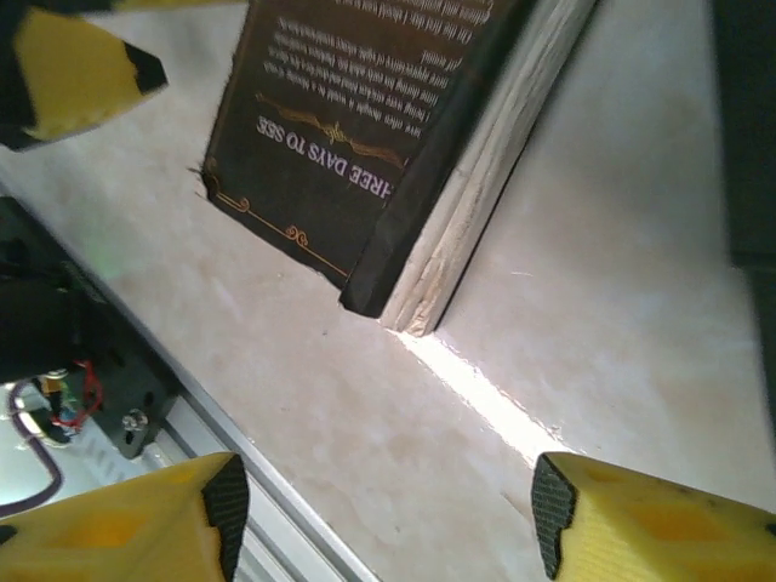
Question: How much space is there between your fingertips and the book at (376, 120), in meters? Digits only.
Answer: 0.138

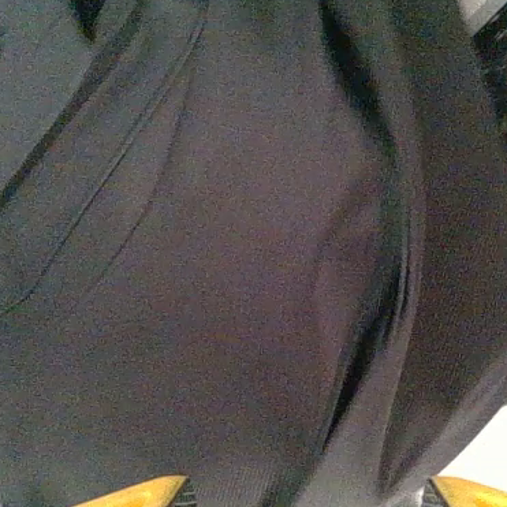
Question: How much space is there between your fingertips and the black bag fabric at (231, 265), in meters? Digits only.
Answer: 0.162

